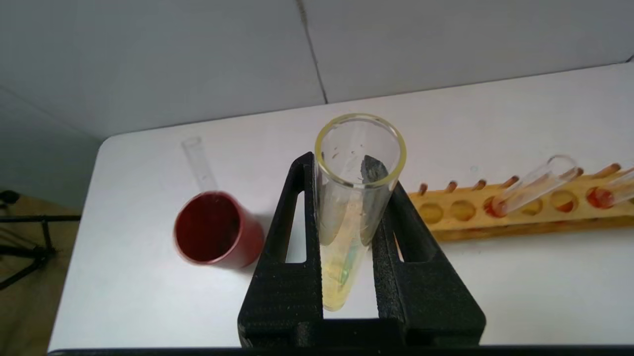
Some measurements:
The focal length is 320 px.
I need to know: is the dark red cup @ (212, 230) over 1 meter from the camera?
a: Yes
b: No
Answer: b
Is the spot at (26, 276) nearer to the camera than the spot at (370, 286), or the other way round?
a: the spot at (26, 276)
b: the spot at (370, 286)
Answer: b
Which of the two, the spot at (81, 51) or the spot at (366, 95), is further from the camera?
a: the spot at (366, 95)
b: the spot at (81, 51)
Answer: a
